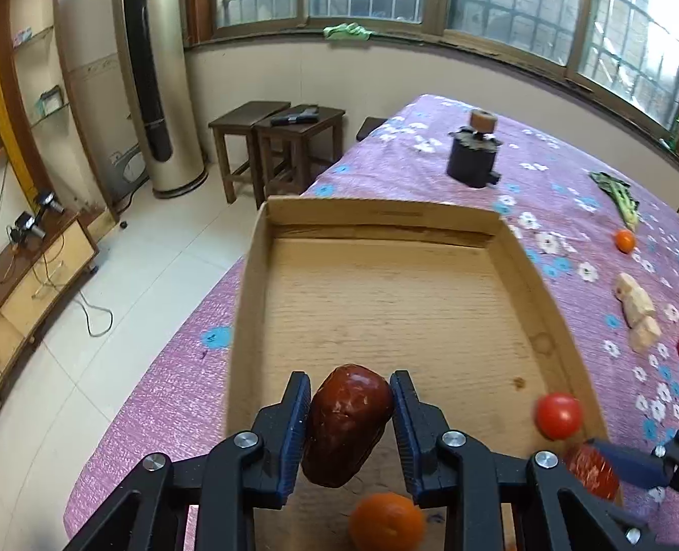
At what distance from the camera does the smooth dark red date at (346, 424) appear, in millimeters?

93 mm

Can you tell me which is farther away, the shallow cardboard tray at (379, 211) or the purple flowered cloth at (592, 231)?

The purple flowered cloth

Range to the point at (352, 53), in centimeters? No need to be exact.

115 cm

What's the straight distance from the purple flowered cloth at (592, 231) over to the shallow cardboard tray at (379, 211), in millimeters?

303 mm

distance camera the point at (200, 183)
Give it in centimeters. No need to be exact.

176 cm

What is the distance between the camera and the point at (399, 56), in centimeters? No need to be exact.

108 cm

